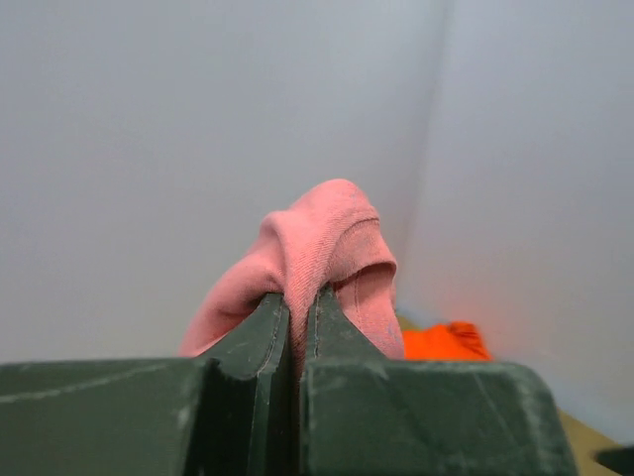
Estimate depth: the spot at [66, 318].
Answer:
It's roughly 41.6 centimeters from the lens.
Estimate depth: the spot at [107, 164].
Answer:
It's roughly 38.1 centimeters from the lens.
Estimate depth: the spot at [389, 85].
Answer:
It's roughly 65.6 centimeters from the lens.
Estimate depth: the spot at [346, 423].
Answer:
It's roughly 3.1 centimeters from the lens.
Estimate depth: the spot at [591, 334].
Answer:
It's roughly 73.8 centimeters from the lens.
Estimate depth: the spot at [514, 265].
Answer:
It's roughly 80.6 centimeters from the lens.
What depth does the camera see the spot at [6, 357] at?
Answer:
38.7 centimeters or so.
